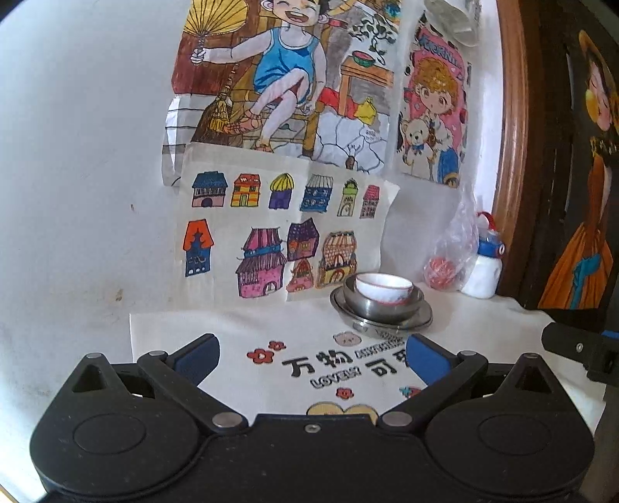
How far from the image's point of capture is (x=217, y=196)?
1.222ft

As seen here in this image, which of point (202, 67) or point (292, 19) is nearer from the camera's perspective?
point (202, 67)

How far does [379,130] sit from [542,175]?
613 mm

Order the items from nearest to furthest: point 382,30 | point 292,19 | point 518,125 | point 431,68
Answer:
point 292,19
point 382,30
point 431,68
point 518,125

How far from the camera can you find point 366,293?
0.41 metres

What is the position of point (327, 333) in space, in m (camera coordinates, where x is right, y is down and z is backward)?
(0.021, 0.094, -0.402)

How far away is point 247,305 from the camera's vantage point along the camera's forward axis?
0.44 metres

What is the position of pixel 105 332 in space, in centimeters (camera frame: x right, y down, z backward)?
(-30.6, 9.7, -34.1)

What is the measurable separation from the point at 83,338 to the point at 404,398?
44.6 cm

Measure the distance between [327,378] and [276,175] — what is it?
28.5 cm

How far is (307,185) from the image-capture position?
1.427 ft

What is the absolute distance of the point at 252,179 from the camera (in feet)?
1.28

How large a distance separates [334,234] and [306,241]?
0.06 meters

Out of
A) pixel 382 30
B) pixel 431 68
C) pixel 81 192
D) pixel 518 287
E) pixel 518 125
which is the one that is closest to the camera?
pixel 81 192

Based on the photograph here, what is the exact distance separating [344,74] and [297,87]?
0.10 m

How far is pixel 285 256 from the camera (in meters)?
0.46

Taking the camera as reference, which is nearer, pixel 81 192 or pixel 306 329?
pixel 81 192

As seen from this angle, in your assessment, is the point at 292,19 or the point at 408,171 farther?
the point at 408,171

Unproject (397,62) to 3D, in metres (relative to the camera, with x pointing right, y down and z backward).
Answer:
(0.166, -0.396, -0.439)

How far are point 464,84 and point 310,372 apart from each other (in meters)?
0.74

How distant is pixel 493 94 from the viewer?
0.58m

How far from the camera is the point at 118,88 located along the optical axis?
250 mm

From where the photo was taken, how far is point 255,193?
40.1 centimetres
